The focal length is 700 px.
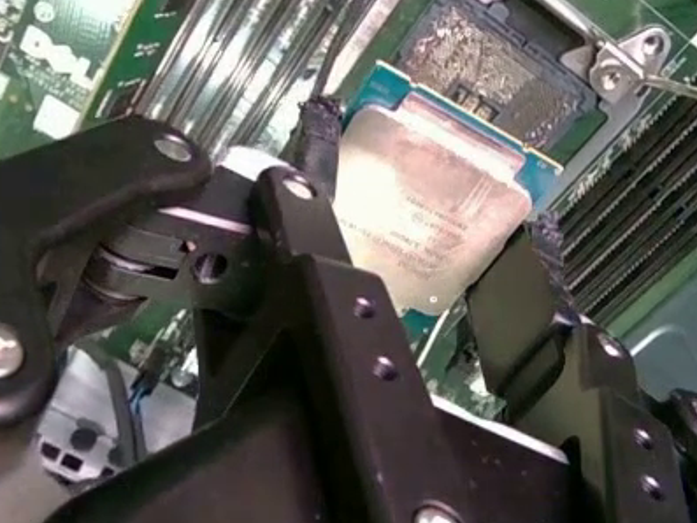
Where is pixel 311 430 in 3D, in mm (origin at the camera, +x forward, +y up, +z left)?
(74, -18, 4)

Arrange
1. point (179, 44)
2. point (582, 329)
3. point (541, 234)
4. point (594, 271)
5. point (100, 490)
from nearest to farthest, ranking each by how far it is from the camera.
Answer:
point (100, 490) → point (582, 329) → point (541, 234) → point (179, 44) → point (594, 271)

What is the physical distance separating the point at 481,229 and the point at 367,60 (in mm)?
65

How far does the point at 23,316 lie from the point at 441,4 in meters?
0.141

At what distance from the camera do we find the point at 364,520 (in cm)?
6.2

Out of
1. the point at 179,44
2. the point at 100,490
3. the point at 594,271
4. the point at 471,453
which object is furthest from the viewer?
the point at 594,271

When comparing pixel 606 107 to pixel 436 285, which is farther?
pixel 606 107

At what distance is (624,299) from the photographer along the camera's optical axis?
8.65 inches

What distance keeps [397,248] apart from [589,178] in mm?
80

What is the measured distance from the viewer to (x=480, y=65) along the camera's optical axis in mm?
184

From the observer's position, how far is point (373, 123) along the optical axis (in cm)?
13.6

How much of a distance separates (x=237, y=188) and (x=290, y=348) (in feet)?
0.121

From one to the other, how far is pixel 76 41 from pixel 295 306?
14.3 cm

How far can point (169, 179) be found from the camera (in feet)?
0.323

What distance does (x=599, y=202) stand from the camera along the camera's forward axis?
0.201m

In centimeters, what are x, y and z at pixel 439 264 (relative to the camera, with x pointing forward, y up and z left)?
(15.4, -0.1, -2.0)

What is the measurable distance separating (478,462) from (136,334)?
188mm

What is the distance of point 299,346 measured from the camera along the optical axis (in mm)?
83

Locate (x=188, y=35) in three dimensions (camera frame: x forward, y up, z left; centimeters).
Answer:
(18.5, 6.0, 4.2)

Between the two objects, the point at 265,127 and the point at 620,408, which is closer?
the point at 620,408

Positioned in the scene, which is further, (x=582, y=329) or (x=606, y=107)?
(x=606, y=107)

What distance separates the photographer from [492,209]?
14.6 centimetres

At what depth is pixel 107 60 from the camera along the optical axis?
6.34 inches
